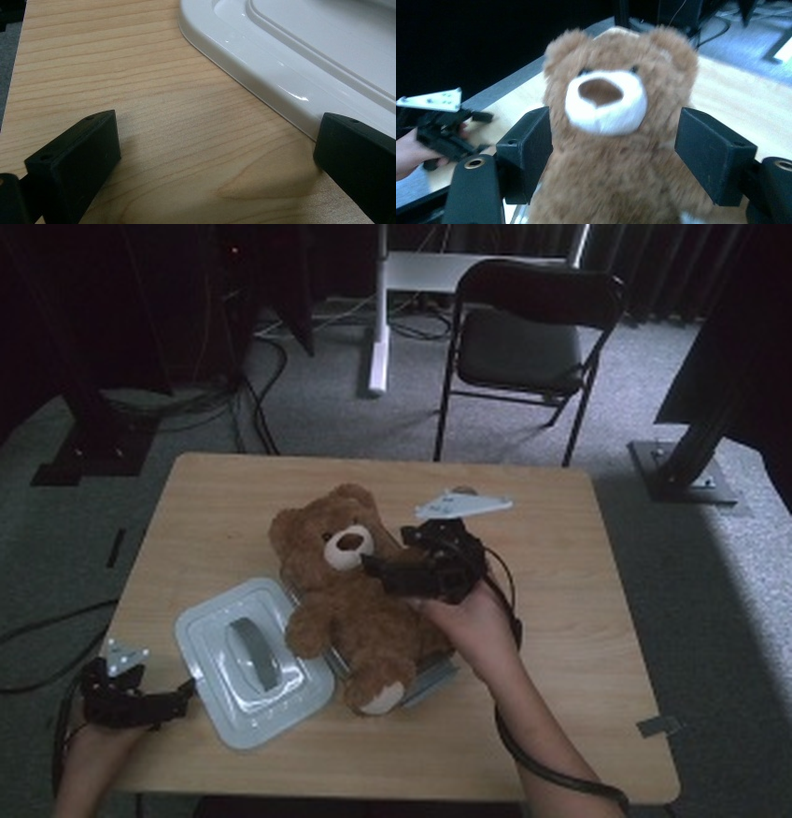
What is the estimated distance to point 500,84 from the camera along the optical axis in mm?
1453

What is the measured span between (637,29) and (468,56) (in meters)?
1.304

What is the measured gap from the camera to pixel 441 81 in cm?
121.0

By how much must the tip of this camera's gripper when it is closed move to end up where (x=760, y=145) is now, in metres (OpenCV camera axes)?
(0.252, 0.046, 0.204)

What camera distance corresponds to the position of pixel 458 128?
1.329ft

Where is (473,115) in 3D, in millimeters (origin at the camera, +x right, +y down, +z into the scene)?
(-253, 7, 424)

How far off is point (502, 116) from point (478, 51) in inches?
41.12

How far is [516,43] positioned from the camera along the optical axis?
1.431 metres

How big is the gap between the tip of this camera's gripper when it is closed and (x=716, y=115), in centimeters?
33.1

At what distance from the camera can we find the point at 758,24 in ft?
4.962

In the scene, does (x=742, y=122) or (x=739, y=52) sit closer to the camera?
(x=742, y=122)

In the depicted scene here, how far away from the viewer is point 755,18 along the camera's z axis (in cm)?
156.2

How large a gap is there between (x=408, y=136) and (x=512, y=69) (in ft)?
4.136

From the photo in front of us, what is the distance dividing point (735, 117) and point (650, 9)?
1384 mm

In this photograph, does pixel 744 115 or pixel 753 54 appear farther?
pixel 753 54

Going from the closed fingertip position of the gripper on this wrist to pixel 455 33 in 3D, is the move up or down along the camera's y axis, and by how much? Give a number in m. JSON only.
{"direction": "up", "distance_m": 0.455}

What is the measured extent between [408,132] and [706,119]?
1.424ft

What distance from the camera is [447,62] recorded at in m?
1.191

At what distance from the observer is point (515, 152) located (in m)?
0.068

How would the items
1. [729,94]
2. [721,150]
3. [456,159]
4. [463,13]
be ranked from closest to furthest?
[721,150] → [456,159] → [729,94] → [463,13]

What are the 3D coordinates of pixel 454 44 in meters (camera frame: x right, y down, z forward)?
(-0.809, -0.392, 1.170)

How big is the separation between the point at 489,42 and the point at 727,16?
182.9 centimetres

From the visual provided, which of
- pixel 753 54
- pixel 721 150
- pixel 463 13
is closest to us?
pixel 721 150

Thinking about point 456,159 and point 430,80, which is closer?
point 456,159

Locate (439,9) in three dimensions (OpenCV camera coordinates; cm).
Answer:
(-80.4, -53.3, 105.1)

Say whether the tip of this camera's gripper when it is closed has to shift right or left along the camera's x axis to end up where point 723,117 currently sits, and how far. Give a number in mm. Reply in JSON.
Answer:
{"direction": "right", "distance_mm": 223}

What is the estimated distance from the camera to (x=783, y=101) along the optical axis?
361mm
